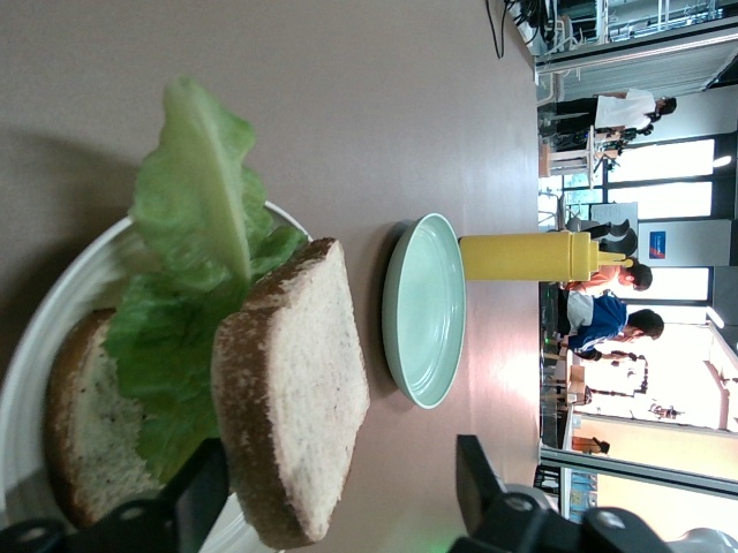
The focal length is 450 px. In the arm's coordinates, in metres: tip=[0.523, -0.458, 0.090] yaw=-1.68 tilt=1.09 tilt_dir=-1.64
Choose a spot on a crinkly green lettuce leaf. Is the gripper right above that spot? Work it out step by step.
Crinkly green lettuce leaf: at (198, 212)
Spot straight below the gripper: (331, 447)
Gap right in the image: about -0.013 m
Gap up in the image: about 0.090 m
Image right, in the arm's axes = (cos(yaw), sin(yaw)) = (cos(-1.68), sin(-1.68)) = (-0.109, -0.994)
Image up, in the arm's axes = (-sin(yaw), cos(yaw)) = (0.994, -0.109)
Move = gap right * image right + gap up * image up = -0.013 * (-0.109, -0.994) + 0.090 * (0.994, -0.109) = (0.091, 0.003) m
New position = tip + move = (0.523, -0.458) + (0.091, 0.003) = (0.614, -0.455) m
Distance to move = sqrt(0.091^2 + 0.003^2) = 0.091 m
Lined up (within 0.02 m)? 0.091 >= 0.02, so no
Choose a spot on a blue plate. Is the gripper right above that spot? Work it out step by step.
Blue plate: at (423, 300)
Spot straight below the gripper: (331, 447)
Gap right in the image: about 0.331 m
Gap up in the image: about 0.022 m
Image right, in the arm's axes = (cos(yaw), sin(yaw)) = (cos(-1.68), sin(-1.68)) = (-0.109, -0.994)
Image up, in the arm's axes = (-sin(yaw), cos(yaw)) = (0.994, -0.109)
Move = gap right * image right + gap up * image up = 0.331 * (-0.109, -0.994) + 0.022 * (0.994, -0.109) = (-0.014, -0.331) m
New position = tip + move = (0.523, -0.458) + (-0.014, -0.331) = (0.509, -0.789) m
Distance to move = sqrt((-0.014)^2 + (-0.331)^2) = 0.331 m
Lined up (within 0.02 m)? 0.331 >= 0.02, so no
